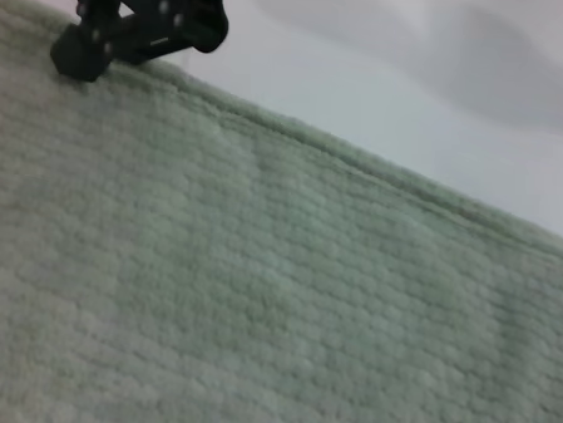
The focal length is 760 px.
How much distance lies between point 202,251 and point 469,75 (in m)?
0.247

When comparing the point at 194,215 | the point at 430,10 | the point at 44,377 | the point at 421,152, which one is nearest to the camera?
the point at 44,377

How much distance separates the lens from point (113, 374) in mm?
266

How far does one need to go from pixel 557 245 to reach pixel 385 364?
13.0 centimetres

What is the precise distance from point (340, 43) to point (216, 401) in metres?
0.257

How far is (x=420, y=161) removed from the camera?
0.411 meters

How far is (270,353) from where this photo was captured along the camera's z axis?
29.2 cm

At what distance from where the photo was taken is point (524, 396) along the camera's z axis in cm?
31.8

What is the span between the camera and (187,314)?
11.45 inches

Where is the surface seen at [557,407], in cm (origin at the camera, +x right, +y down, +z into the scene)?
(11.5, 8.2, 32.0)

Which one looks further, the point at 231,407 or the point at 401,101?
the point at 401,101

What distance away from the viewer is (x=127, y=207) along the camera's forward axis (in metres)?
0.314

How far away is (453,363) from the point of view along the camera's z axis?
0.316m

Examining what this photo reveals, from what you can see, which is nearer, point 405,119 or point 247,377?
point 247,377

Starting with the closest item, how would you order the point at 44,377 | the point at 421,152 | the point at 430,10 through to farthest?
1. the point at 44,377
2. the point at 421,152
3. the point at 430,10

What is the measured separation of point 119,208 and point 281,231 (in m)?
0.070

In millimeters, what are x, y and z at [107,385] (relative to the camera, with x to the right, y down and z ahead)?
(-60, 60, 263)

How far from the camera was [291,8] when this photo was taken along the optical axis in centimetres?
46.6

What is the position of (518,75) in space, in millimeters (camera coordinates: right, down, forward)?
(153, -88, 501)

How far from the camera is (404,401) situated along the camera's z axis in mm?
297

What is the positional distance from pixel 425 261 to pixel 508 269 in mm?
44

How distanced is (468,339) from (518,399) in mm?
31

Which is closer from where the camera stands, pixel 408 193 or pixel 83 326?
pixel 83 326
